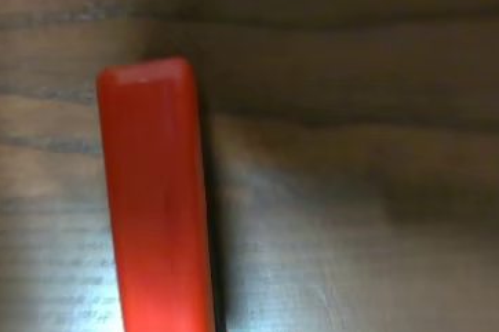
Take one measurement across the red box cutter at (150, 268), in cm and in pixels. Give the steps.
Actual size ~ 2.2 cm
Edges: (118, 271), (208, 264)
Size in pixels = sqrt((208 - 118)**2 + (271 - 264)**2) = 90 px
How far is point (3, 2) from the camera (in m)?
0.13
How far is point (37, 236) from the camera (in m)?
0.14
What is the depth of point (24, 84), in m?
0.13
